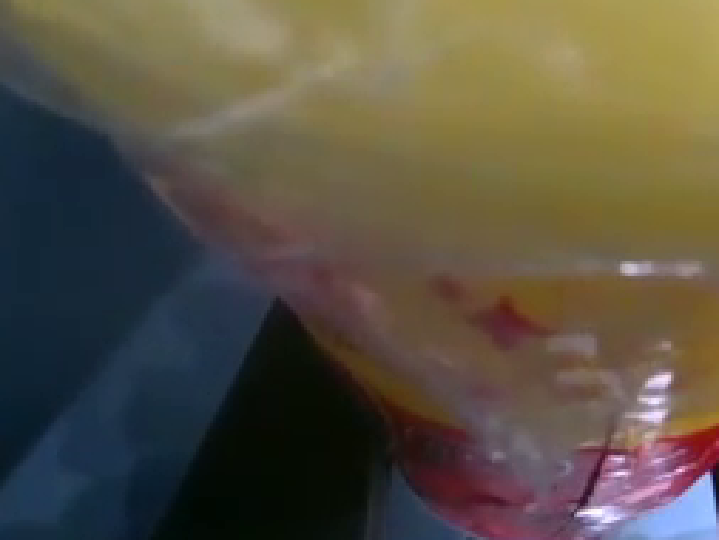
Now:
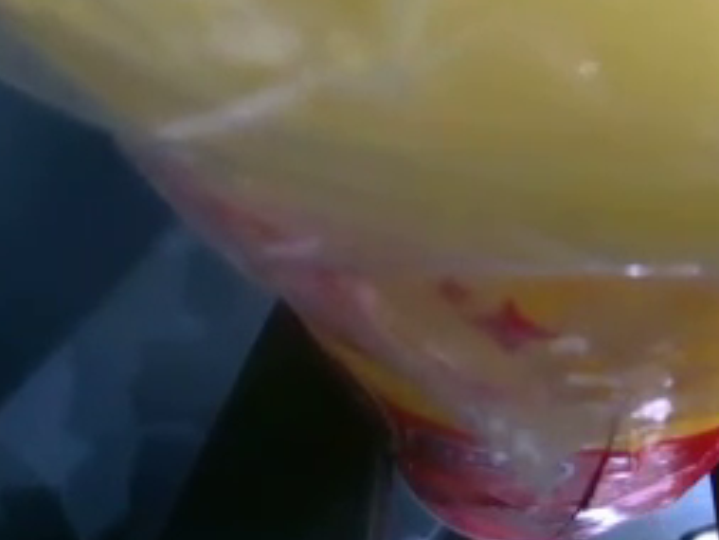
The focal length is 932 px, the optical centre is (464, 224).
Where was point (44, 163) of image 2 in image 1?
[14, 254]
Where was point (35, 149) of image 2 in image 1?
[5, 240]
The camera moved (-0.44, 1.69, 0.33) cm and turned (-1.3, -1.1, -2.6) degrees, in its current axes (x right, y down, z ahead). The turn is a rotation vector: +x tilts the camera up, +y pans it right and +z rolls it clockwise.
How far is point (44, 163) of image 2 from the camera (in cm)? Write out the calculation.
In image 1: (14, 254)
Lens distortion: small
Without the rotation = (14, 254) rotated by (1.3, 1.1, 2.6) degrees = (36, 213)
Shift in y = 213 − 163 = 50 px
Pixels from centre = 213 − 224 = -11 px
Depth = (focal length × move down − pixels from centre × move ahead) / shift = (932 × 1.69 − (-11) × 0.33) / 50 = (1575.08 − (-3.63)) / 50 = 1578.71 / 50 = 31.6 cm
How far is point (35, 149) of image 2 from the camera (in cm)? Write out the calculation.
In image 1: (5, 240)
Lens distortion: small
Without the rotation = (5, 240) rotated by (1.3, 1.1, 2.6) degrees = (27, 199)
Shift in y = 199 − 149 = 50 px
Pixels from centre = 199 − 224 = -25 px
Depth = (focal length × move down − pixels from centre × move ahead) / shift = (932 × 1.69 − (-25) × 0.33) / 50 = (1575.08 − (-8.25)) / 50 = 1583.33 / 50 = 31.7 cm
